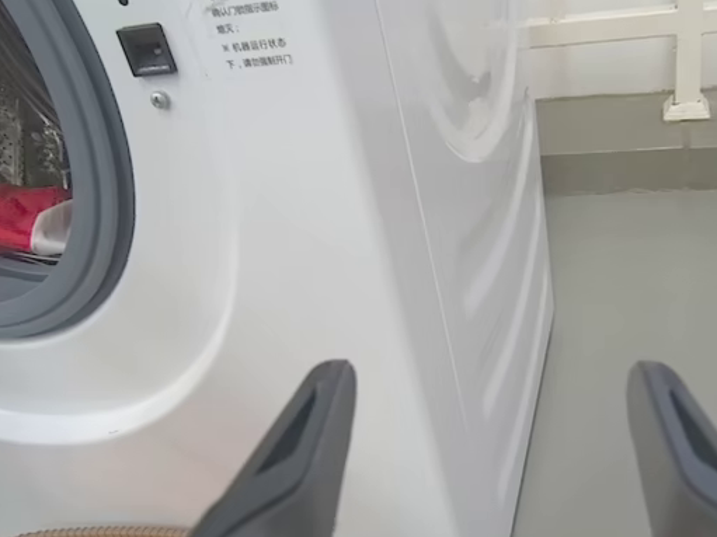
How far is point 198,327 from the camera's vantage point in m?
0.391

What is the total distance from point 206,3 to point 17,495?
1.425 feet

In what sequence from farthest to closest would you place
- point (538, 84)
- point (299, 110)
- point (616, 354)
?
point (538, 84) > point (616, 354) > point (299, 110)

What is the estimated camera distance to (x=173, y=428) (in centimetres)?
43.4

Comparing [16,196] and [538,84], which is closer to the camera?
[16,196]

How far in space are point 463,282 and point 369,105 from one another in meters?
0.160

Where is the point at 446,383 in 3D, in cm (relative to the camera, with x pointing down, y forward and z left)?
(6.6, 39.0, -5.1)

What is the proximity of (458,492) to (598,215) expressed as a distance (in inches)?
25.06

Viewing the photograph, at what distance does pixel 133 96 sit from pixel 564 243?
2.262 feet

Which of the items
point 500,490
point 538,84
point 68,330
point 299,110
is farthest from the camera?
point 538,84

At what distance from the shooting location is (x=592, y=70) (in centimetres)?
104.3

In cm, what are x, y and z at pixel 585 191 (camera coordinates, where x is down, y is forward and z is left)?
(-11.5, 98.8, -33.8)

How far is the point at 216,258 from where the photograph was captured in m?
0.357

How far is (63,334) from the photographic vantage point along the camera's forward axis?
44.8cm

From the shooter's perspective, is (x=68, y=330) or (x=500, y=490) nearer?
(x=68, y=330)

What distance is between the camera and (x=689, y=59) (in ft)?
3.065

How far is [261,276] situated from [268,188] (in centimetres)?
5.1

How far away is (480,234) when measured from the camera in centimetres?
44.4

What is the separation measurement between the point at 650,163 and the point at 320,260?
76.0cm

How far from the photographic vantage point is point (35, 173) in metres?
0.573

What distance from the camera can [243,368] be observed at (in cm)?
38.1

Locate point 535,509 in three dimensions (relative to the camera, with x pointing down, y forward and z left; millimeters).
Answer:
(208, 573, -151)

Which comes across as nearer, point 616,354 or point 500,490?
point 500,490
